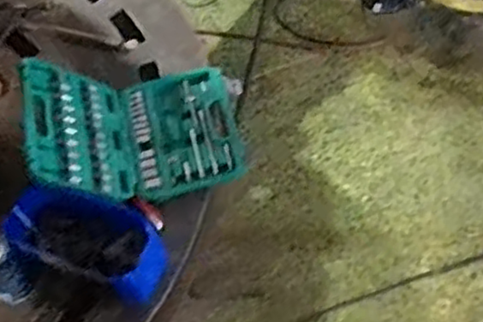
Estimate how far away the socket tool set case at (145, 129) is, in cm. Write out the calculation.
Edges: (23, 129), (242, 140)
Physical size ≈ 37.1 cm
Size in pixels = √((242 - 23)² + (140 - 129)²) = 219 px
Focal length ≈ 670 px
Depth = focal length × physical size / size in pixels = 670 × 37.1 / 219 = 113.5 cm
